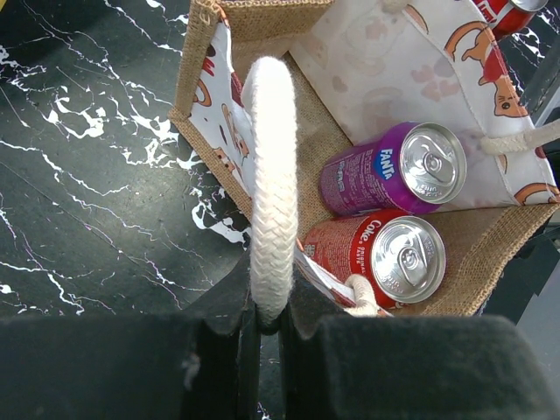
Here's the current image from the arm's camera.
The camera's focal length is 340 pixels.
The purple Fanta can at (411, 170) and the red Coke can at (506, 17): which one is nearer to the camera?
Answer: Closer: the purple Fanta can
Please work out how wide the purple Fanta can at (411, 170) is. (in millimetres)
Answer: Roughly 54mm.
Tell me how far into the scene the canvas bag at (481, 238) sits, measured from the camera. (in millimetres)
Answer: 223mm or so.
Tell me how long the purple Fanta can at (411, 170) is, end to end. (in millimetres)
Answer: Maybe 116mm.
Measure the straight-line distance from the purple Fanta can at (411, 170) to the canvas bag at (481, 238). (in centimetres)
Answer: Best guess: 6.6cm.
